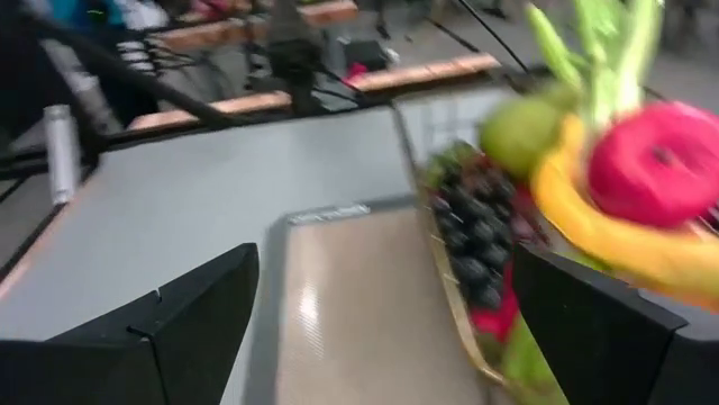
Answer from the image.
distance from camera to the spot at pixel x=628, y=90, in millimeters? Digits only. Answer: 306
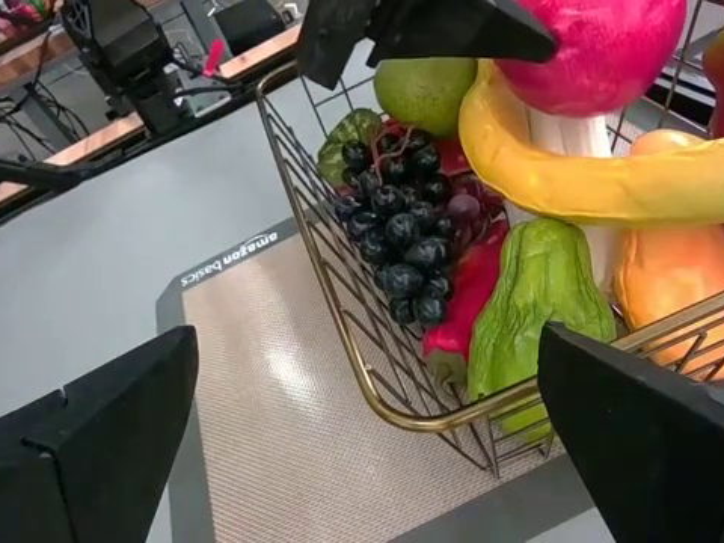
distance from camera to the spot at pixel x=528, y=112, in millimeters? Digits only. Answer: 259
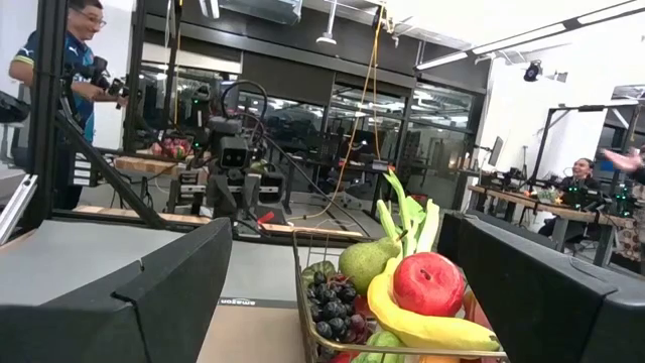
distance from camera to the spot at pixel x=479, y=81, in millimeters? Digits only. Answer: 4807
